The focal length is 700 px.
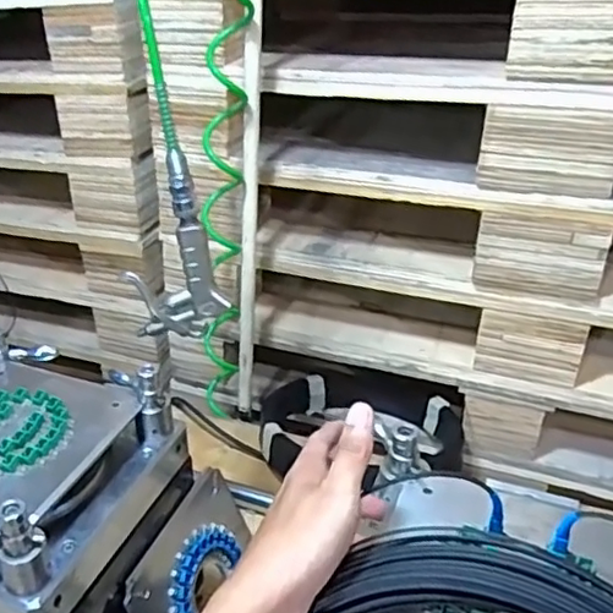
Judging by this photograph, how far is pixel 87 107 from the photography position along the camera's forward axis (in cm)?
98.0

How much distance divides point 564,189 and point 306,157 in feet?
1.05

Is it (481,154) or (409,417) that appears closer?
(481,154)

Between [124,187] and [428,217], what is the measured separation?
451mm

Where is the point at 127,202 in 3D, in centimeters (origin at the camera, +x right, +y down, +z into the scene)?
(-27.1, -15.7, 102.4)

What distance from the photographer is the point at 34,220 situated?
3.651 feet

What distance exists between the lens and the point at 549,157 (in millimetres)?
803

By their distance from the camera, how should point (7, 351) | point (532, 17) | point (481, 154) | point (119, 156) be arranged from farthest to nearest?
point (119, 156) > point (481, 154) > point (532, 17) > point (7, 351)

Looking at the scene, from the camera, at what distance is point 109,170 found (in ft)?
3.33

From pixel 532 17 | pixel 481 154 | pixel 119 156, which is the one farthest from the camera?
pixel 119 156

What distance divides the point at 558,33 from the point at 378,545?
556 mm

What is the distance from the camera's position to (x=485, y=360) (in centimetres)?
94.7

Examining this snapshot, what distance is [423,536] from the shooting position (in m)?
0.44

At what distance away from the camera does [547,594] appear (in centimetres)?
39.3

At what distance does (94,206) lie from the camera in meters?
1.05

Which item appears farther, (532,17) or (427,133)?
(427,133)

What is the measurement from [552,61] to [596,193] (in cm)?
15.5

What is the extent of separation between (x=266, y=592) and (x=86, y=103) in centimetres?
81.9

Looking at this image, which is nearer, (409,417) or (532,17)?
(532,17)

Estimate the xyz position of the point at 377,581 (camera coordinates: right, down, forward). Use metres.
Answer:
(0.037, 0.152, 0.395)

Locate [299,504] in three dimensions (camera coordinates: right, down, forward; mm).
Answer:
(-6, 112, 396)

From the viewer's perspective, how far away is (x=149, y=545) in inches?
23.45

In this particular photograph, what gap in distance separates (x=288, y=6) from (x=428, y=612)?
3.583 feet
